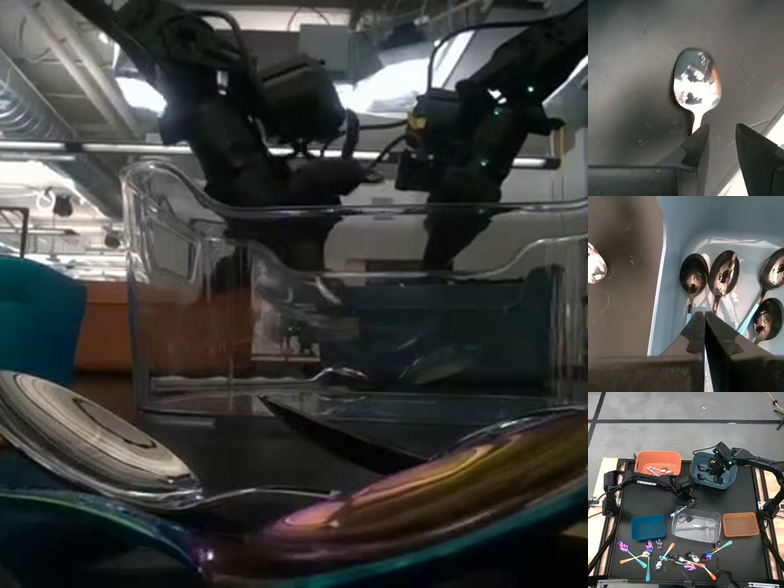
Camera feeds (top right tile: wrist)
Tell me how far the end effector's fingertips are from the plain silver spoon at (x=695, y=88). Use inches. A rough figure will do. 2
